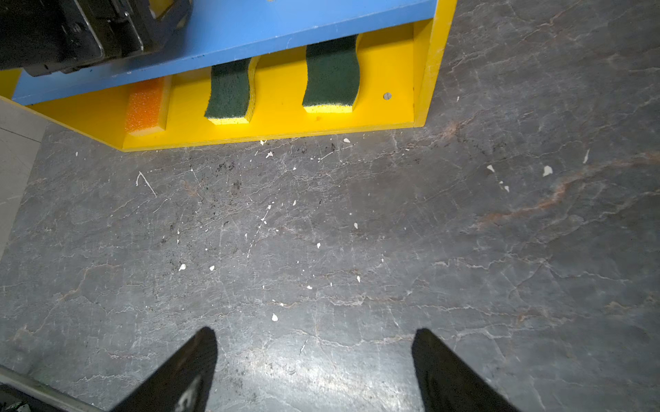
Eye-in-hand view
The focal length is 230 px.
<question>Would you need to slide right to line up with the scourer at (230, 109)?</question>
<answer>nope</answer>
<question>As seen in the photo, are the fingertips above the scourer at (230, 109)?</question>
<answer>nope</answer>
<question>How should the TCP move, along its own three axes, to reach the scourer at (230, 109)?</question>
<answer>left: 11.6 centimeters, up: 5.5 centimeters, forward: 29.0 centimeters</answer>
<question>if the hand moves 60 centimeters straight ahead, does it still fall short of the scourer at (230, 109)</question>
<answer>nope</answer>
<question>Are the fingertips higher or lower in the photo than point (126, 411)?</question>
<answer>higher</answer>
